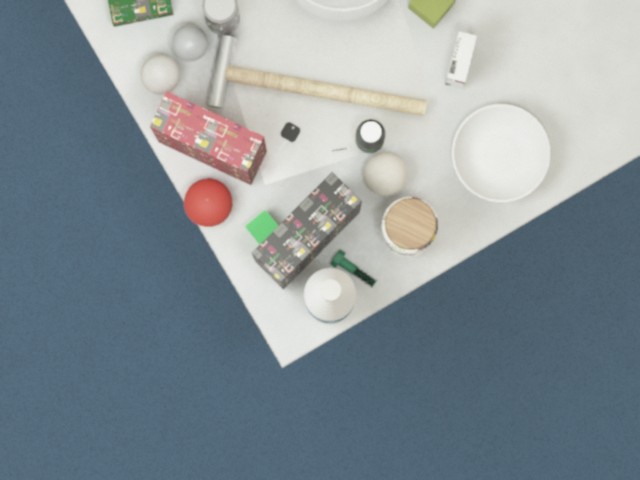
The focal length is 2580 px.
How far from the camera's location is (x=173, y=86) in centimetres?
394.4

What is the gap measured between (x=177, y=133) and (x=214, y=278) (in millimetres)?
935

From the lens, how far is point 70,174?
468.2 centimetres

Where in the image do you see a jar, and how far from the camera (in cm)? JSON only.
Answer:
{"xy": [409, 227], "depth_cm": 383.2}

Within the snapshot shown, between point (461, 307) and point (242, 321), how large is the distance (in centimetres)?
39.7

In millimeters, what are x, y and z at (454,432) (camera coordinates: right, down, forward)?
(242, 347, 4649)

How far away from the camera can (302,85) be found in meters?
3.960

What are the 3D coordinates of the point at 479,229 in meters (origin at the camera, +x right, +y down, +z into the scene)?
(0.246, -0.016, 3.970)

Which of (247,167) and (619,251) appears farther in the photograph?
(619,251)

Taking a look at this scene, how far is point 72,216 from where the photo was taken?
4.676 meters

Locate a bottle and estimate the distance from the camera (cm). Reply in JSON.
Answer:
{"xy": [370, 136], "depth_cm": 387.8}

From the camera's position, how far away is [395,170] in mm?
3913

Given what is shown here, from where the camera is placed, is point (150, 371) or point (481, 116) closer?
point (481, 116)

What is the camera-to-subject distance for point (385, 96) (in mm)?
3960

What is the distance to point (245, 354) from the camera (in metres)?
4.659

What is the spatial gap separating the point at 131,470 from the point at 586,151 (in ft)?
3.756

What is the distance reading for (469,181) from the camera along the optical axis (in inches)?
155.52

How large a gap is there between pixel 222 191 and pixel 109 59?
0.281 metres
